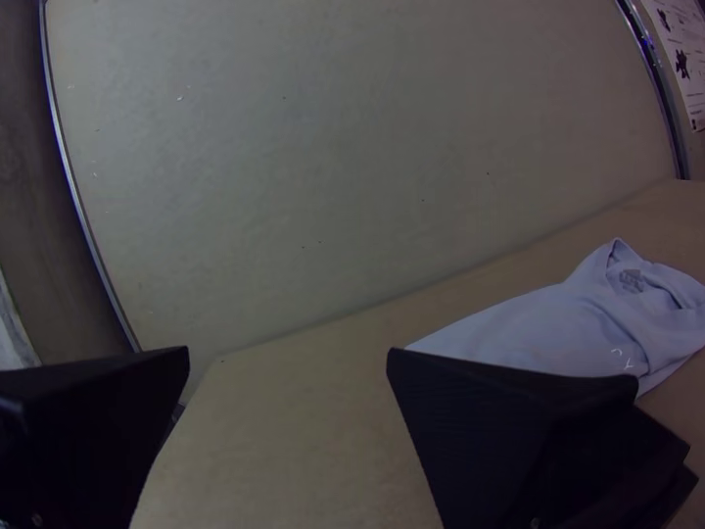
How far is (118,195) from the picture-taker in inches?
19.74

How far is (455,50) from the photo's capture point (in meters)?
0.515

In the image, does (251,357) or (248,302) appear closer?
(251,357)

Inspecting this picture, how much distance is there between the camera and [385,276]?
23.05 inches

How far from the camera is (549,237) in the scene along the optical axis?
0.539 m

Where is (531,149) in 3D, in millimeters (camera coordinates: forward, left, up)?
(565, -356, 217)

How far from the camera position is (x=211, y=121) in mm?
497

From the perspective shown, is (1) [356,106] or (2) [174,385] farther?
(1) [356,106]

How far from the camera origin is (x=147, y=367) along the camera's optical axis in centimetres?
6.8

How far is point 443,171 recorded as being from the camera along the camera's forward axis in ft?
1.833

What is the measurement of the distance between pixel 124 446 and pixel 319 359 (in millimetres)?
361

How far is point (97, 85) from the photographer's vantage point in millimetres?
444

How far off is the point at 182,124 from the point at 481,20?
1.989 feet

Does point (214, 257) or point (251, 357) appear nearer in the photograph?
point (251, 357)

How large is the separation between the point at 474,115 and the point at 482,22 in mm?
213

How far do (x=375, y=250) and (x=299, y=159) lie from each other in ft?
0.647

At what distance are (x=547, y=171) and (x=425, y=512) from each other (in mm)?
629

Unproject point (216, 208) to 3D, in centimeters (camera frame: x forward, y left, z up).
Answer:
(53.0, 22.4, 9.6)

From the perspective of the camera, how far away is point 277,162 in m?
0.526

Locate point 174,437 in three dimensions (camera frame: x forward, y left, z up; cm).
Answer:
(30.1, 18.8, -19.4)

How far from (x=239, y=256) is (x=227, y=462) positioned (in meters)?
0.368
